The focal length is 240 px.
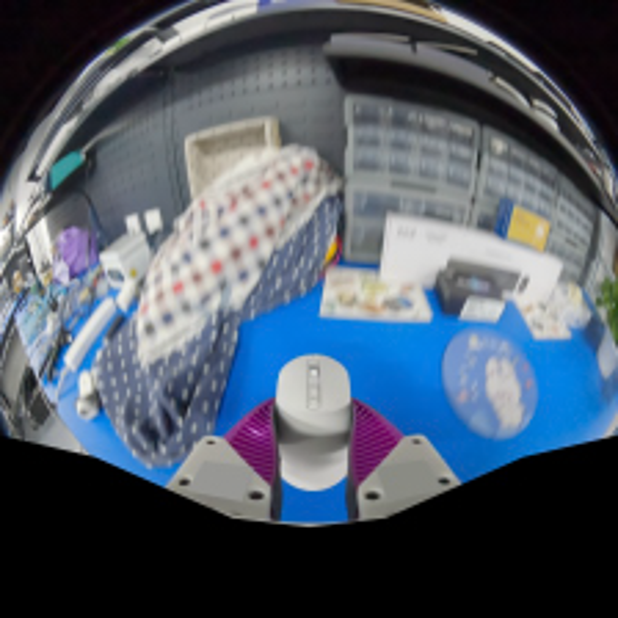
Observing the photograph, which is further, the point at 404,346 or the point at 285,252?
the point at 285,252

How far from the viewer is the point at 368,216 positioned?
47.4 cm

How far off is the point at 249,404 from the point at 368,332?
21.9 cm

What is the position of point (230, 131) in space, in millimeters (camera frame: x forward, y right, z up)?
(469, -204, 456)

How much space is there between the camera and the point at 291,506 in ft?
0.635

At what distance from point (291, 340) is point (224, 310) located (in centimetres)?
11.8

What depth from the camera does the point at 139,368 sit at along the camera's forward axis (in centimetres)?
31.7

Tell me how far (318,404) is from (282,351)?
24.6 cm

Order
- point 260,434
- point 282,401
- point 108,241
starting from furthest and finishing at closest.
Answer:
point 108,241 > point 282,401 > point 260,434

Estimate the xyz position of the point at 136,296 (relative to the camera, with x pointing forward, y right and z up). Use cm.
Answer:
(48.2, -42.6, 2.9)

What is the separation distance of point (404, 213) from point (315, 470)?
0.481 metres

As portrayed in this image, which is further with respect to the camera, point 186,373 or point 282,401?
point 186,373

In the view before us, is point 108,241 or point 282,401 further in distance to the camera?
point 108,241

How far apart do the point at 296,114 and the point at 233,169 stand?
0.802ft

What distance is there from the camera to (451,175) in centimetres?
37.1

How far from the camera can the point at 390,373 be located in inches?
12.87

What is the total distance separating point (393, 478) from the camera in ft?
0.225

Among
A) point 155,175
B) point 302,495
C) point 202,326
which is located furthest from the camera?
point 155,175

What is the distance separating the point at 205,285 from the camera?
13.45 inches

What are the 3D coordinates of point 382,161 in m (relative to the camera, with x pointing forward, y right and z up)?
(0.395, 0.142, 0.288)

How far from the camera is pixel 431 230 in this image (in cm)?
40.1

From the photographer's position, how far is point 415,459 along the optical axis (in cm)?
7.8

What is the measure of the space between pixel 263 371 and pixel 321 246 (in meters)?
0.247
